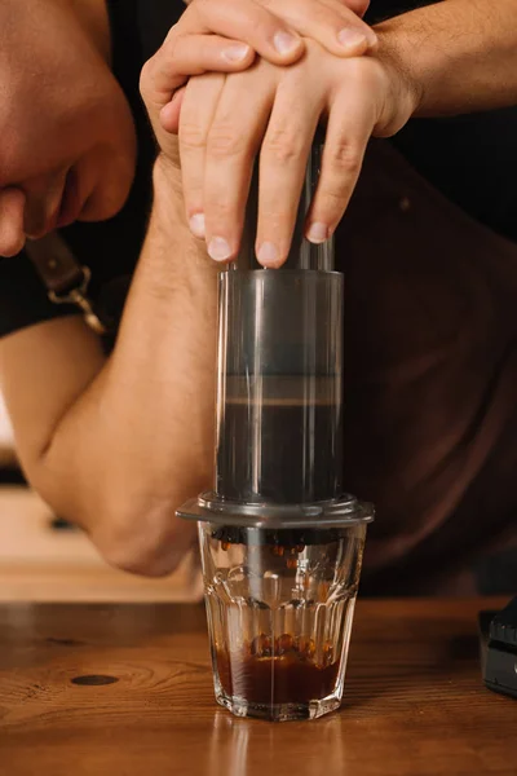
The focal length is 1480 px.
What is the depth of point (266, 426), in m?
0.77
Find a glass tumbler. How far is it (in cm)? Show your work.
Position in the image: (279, 616)
Edge pixels: (274, 719), (284, 530)
Span in the image = sqrt((284 - 274)^2 + (719 - 530)^2) = 189 px
Actual span ≈ 10.0 cm
Depth = focal length * actual span / span in the image = 1480 * 10.0 / 189 = 78.3 cm
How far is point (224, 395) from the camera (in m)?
0.79
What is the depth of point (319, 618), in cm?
79.3
